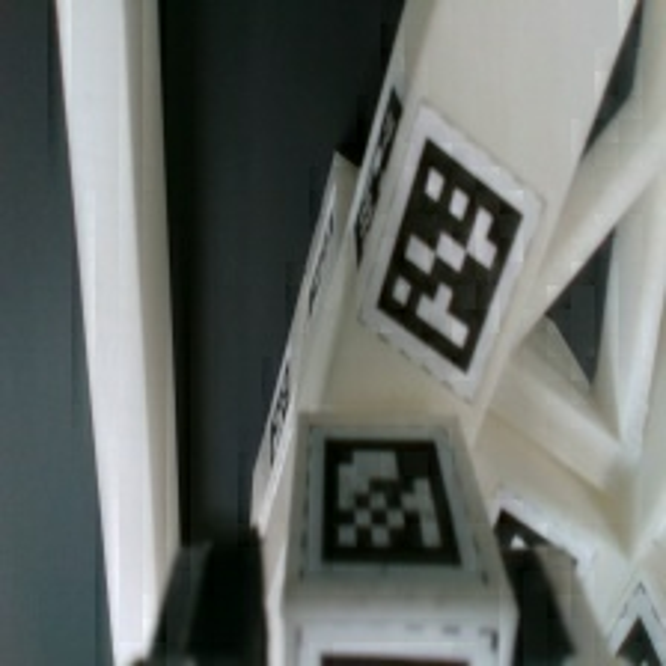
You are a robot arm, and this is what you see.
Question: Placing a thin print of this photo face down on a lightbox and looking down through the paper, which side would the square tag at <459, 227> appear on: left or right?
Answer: Left

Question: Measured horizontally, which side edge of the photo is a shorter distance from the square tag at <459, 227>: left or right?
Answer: Right

